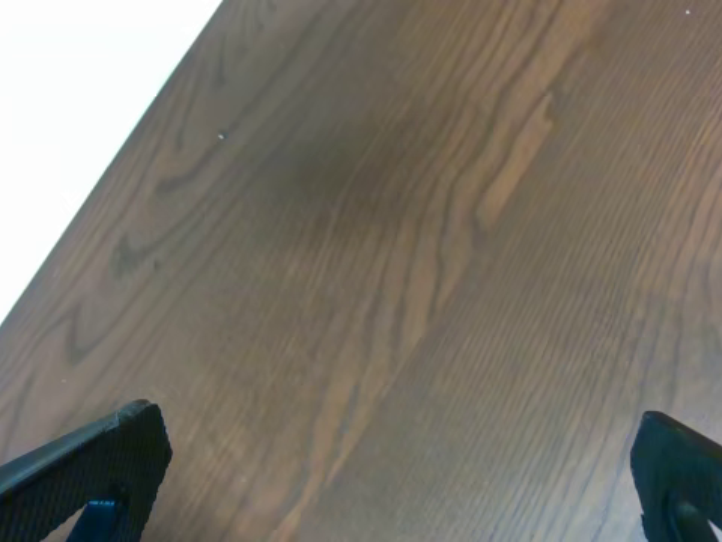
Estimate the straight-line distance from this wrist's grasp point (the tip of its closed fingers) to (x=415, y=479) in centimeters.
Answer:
27.7

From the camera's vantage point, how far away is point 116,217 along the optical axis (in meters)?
0.482

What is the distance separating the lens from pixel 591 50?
1.217 feet

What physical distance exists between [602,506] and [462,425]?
0.333ft

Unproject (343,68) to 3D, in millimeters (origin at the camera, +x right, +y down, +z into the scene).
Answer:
(-15, -182, 439)

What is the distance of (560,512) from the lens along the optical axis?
312 millimetres

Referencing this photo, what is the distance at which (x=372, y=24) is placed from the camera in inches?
17.31

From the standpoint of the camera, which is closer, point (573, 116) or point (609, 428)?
point (609, 428)

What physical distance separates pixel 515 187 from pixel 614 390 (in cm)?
16.2

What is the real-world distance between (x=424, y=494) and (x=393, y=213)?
21.2cm

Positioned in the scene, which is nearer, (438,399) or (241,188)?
(438,399)

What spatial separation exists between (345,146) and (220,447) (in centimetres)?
26.8

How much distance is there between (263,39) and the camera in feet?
1.557

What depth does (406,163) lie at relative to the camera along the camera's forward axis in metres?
0.400

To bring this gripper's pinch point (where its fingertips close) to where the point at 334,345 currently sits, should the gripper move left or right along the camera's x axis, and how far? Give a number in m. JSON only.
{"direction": "left", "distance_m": 0.026}

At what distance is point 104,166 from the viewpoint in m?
0.493

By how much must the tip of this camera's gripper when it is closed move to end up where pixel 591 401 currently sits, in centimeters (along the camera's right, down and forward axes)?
(15.0, 5.4, 22.5)

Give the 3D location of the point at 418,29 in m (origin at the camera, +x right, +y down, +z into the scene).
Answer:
(0.051, -0.212, 0.423)

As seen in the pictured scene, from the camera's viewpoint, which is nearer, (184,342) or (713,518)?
(713,518)

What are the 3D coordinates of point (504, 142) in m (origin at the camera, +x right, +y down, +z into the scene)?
(0.113, -0.101, 0.377)

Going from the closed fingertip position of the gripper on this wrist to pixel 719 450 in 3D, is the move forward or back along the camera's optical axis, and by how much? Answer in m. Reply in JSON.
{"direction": "back", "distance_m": 0.024}

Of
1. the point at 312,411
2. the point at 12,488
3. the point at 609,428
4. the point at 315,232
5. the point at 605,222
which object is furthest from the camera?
the point at 315,232

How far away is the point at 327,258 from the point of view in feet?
1.325

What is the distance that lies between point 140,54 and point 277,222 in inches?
8.30

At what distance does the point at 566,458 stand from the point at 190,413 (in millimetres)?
294

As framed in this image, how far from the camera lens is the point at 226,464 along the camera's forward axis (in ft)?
1.287

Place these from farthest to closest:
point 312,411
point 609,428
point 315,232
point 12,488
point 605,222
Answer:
point 315,232, point 312,411, point 605,222, point 609,428, point 12,488
